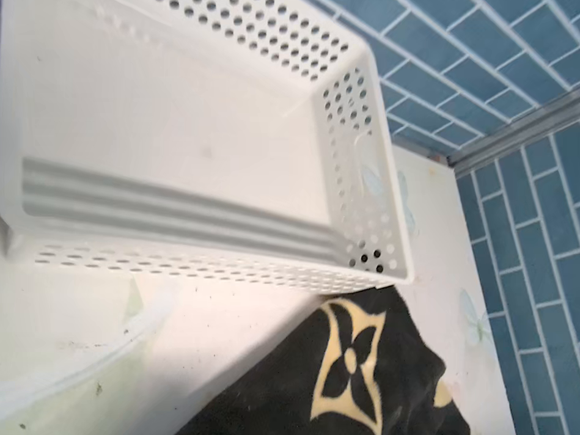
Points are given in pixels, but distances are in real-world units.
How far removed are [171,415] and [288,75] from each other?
1.110 ft

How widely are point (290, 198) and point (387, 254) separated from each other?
0.356ft

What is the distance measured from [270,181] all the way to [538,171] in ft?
1.60

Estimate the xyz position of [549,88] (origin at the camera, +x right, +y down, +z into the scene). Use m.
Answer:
(0.368, -0.168, 0.637)

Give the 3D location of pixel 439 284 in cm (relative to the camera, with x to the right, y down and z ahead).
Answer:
(20.4, 9.0, 57.9)

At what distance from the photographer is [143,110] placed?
335 mm

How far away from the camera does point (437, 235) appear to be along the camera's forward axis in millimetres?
617

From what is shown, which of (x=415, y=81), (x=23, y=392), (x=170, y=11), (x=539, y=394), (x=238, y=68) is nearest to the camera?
(x=23, y=392)

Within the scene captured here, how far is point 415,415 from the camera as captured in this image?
0.42 m

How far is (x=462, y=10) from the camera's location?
18.50 inches

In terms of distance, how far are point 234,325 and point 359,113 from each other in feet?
0.79

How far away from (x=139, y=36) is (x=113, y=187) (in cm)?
13.2

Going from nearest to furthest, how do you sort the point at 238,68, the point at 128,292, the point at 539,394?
1. the point at 128,292
2. the point at 238,68
3. the point at 539,394

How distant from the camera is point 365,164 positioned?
0.43 meters

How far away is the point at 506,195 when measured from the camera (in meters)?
0.71

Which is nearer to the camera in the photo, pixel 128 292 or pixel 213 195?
pixel 128 292

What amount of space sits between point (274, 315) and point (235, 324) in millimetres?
43

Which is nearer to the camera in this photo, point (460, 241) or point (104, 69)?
point (104, 69)

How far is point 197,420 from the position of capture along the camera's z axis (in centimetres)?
27.6

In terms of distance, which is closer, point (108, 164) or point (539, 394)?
point (108, 164)

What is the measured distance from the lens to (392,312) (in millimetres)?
446

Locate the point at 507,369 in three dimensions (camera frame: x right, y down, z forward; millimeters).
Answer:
(356, 238, 683)

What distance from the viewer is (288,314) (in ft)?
1.24
